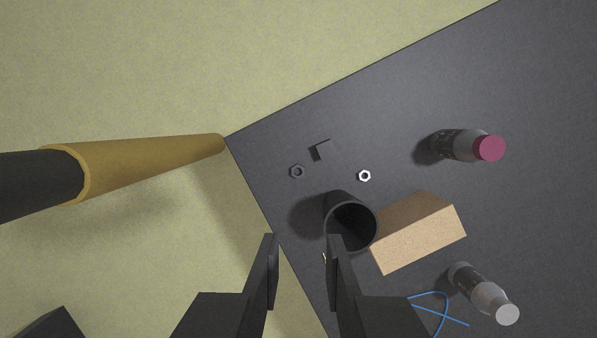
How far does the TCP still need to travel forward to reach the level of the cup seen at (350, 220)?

0.258 metres

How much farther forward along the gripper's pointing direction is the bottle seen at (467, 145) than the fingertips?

0.207 metres

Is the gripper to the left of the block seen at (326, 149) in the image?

Yes

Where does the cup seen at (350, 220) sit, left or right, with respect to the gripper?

Right

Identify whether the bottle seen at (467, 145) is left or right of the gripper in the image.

Right

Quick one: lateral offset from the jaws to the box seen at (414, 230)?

Right: 0.137 metres

